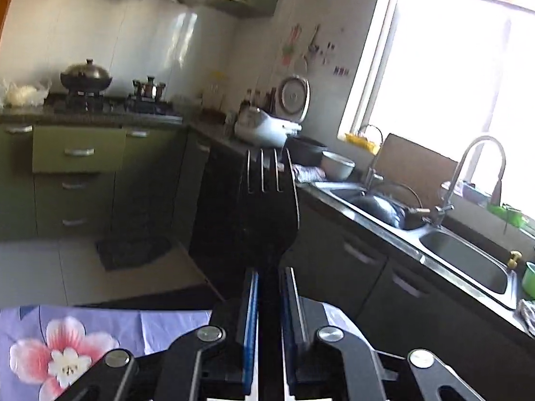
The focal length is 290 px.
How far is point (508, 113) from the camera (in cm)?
93.4
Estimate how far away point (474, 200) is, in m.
1.007
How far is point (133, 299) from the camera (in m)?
1.316
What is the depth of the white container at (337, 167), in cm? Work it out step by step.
Real size ≈ 13.5 cm
Edge pixels: (321, 162), (350, 173)
Apparent size = √((350 - 321)² + (173 - 162)²) = 31 px
Depth = focal length · real size / apparent size = 290 · 13.5 / 31 = 126.3 cm
